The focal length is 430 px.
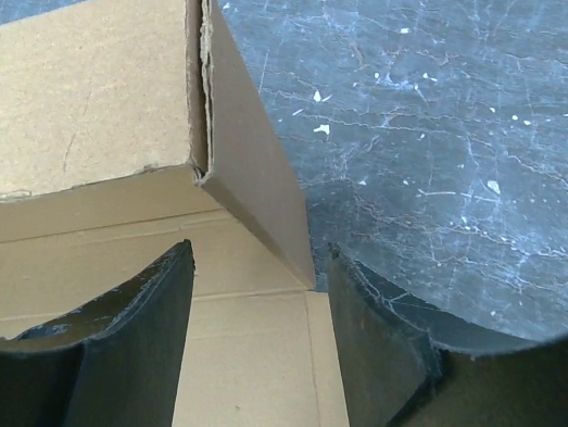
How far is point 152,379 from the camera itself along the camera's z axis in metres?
0.092

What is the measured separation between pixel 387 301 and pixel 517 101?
0.230 m

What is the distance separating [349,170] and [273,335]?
115mm

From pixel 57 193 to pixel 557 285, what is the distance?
253 millimetres

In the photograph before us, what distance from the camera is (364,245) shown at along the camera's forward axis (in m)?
0.265

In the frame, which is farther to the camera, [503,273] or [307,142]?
[307,142]

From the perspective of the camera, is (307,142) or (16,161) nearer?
(16,161)

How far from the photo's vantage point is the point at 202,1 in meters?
0.109

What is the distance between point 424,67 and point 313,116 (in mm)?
80

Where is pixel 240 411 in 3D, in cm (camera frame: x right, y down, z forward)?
(-2.6, 11.9, 25.5)

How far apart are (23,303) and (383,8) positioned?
33.5cm

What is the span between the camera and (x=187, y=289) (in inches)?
5.30

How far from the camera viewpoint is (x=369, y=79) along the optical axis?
28.9 centimetres

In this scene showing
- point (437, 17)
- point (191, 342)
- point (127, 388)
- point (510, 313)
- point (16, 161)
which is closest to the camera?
point (127, 388)

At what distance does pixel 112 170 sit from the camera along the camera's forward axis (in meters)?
0.097

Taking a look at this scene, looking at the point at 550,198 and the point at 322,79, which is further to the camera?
the point at 322,79

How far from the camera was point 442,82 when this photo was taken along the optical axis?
0.915 feet

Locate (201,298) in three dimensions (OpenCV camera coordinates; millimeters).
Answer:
(-54, 55, 275)

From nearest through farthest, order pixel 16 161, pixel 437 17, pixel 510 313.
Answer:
pixel 16 161
pixel 510 313
pixel 437 17

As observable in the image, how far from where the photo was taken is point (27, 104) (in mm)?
109

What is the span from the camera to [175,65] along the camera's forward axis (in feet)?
0.330

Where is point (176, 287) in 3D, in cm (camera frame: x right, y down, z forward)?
(-3.0, 2.0, 11.7)

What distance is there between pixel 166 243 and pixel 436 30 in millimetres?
233
